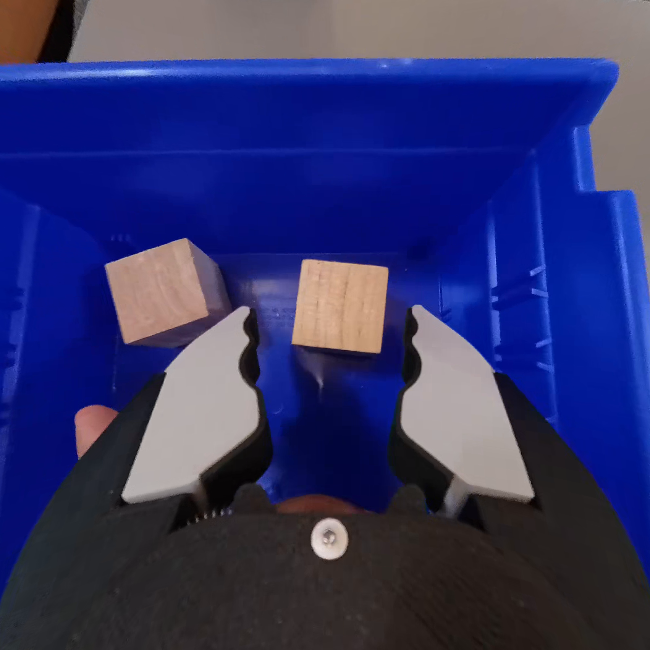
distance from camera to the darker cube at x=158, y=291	14.0 centimeters
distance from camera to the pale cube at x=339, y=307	13.5 centimeters
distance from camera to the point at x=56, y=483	14.2 centimeters
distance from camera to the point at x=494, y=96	8.4 centimeters
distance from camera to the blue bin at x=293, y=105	9.1 centimeters
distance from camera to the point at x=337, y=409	16.7 centimeters
